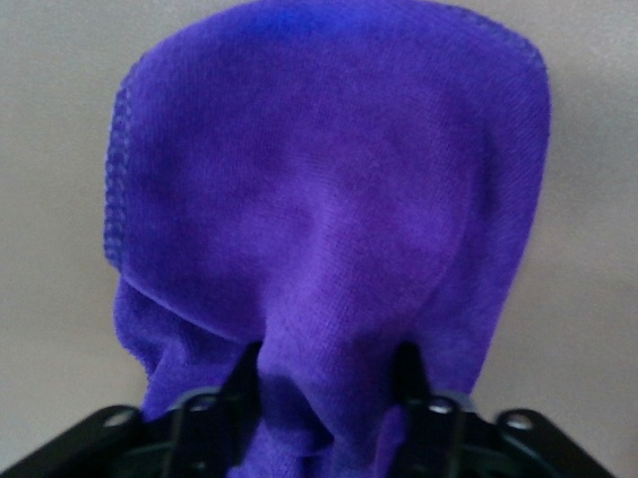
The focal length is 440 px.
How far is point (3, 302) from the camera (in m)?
0.170
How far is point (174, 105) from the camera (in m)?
0.117
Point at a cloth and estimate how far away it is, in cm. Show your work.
Position in the image: (325, 162)
Edge pixels: (105, 230), (526, 238)
Size in pixels = √((526 − 105)² + (238 − 230)²) = 421 px
Actual size ≈ 12.6 cm
Depth = focal length × actual size / size in pixels = 440 × 12.6 / 421 = 13.2 cm
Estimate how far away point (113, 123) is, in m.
0.120
